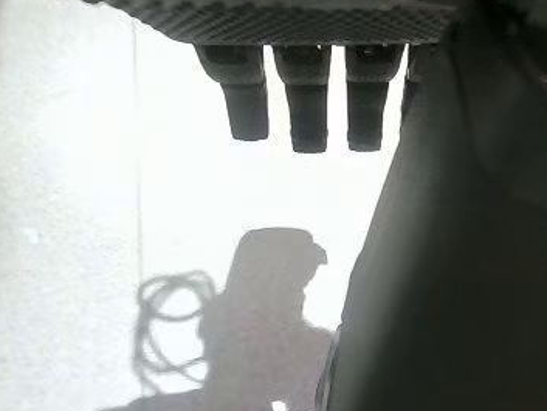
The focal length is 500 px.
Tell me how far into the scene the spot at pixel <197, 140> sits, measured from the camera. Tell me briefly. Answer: It's 62.8 centimeters away.
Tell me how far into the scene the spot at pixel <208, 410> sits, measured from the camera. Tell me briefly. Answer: It's 54.7 centimeters away.
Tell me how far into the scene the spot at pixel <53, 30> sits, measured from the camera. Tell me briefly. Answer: It's 65.4 centimeters away.
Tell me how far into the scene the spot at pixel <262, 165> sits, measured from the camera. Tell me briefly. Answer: It's 62.7 centimeters away.
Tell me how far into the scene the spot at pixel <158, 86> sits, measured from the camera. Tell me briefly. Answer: It's 64.3 centimeters away.
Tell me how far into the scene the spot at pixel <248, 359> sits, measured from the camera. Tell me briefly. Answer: It's 56.4 centimeters away.
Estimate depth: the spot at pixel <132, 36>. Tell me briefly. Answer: Roughly 66.0 centimeters.
